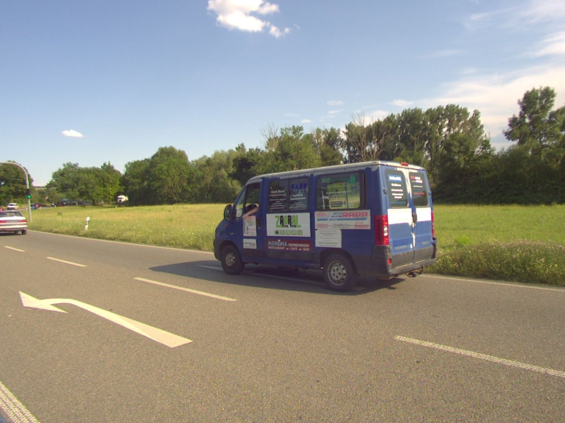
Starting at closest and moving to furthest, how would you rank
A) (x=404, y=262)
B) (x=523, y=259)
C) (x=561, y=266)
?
(x=404, y=262) → (x=561, y=266) → (x=523, y=259)

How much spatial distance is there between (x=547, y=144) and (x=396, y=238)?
139 ft

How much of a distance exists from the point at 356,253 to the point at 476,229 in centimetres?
176

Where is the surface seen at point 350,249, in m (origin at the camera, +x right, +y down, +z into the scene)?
(1.09, 0.59, 6.39)

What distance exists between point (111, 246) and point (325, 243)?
39.9 feet

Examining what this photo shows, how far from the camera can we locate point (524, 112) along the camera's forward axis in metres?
40.7

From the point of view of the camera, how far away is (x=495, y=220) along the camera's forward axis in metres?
6.28

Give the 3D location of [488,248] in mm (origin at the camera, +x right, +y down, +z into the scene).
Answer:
(3103, 542, 5923)

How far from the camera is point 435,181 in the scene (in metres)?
5.50

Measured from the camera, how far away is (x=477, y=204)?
576 centimetres

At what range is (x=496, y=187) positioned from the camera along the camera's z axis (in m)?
6.47

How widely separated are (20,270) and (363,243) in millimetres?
8681

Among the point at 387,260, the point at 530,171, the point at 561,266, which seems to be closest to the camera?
the point at 387,260

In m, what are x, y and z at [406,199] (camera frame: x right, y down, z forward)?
(1.80, -0.17, 5.72)

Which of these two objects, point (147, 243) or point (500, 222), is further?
point (147, 243)

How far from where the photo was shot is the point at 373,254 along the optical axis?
6.12 meters

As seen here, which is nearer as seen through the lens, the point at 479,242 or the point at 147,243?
the point at 479,242

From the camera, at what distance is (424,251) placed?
219 inches

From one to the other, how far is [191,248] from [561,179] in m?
34.7

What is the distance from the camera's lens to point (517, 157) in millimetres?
36695

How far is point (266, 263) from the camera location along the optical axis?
25.5 feet

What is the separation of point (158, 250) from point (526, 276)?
450 inches

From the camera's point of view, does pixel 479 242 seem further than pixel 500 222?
No
